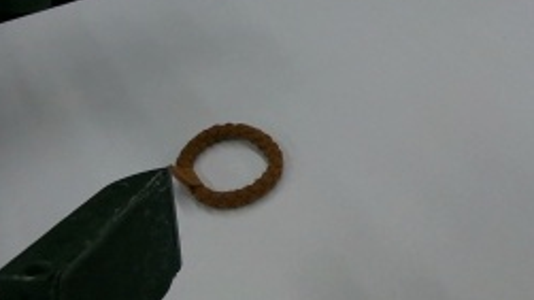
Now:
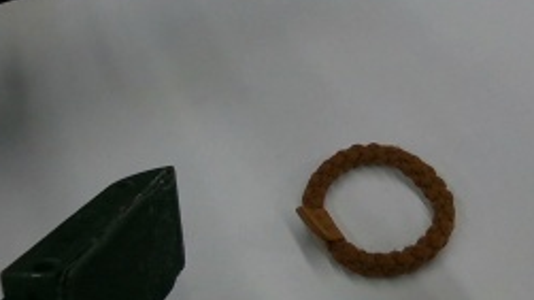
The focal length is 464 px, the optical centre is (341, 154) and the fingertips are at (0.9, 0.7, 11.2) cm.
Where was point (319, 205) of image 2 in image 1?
[188, 166]
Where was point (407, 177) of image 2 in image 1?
[252, 144]
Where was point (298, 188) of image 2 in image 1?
[173, 156]
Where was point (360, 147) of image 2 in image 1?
[219, 126]
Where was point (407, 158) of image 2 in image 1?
[252, 131]
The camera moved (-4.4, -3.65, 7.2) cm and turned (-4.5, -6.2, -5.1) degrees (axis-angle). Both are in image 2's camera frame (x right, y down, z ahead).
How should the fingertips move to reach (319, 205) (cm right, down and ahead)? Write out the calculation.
Same point in image 1: (188, 166)
Lens distortion: small
Corrected for the turn = (188, 166) rotated by (4.5, 6.2, 5.1) degrees = (243, 119)
Parallax in y = 119 - 205 = -86 px
Pixels from centre = 119 - 154 = -35 px
Depth = (focal length * move down - pixels from centre * move ahead) / parallax = (464 * (-3.65) - (-35) * 7.2) / (-86) = (-1693.6 - (-252)) / (-86) = -1441.6 / (-86) = 16.8 cm
Right of the camera = (x - centre x) * depth / focal length = (319 - 341) * 16.8 / 464 = -0.8 cm
Down from the camera = (y - centre y) * depth / focal length = (205 - 154) * 16.8 / 464 = 1.8 cm
Offset = (right, down, depth) - fingertips = (-0.8, 1.8, 16.8) - (0.9, 0.7, 11.2) = (-1.7, 1.1, 5.6) cm
Is that point where the fingertips would close? no
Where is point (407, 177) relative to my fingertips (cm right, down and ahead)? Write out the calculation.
Same point in image 1: (252, 144)
Lens distortion: small
Corrected for the turn = (252, 144) rotated by (4.5, 6.2, 5.1) degrees = (306, 102)
Parallax in x = 306 - 407 = -101 px
Pixels from centre = 306 - 341 = -35 px
Depth = (focal length * move right - pixels from centre * move ahead) / parallax = (464 * (-4.4) - (-35) * 7.2) / (-101) = (-2041.6 - (-252)) / (-101) = -1789.6 / (-101) = 17.7 cm
Right of the camera = (x - centre x) * depth / focal length = (407 - 341) * 17.7 / 464 = 2.5 cm
Down from the camera = (y - centre y) * depth / focal length = (177 - 154) * 17.7 / 464 = 0.9 cm
Offset = (right, down, depth) - fingertips = (2.5, 0.9, 17.7) - (0.9, 0.7, 11.2) = (1.6, 0.2, 6.5) cm
Is that point where the fingertips would close? no
